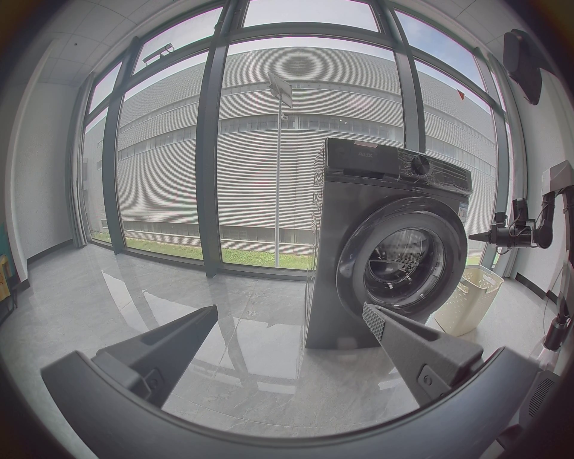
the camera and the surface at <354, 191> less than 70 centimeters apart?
yes
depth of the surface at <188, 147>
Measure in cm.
102.9 centimeters from the camera.
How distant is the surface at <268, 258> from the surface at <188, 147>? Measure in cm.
Estimated: 110.8 centimeters.
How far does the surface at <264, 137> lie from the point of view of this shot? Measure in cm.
Depth: 98.6 centimeters.
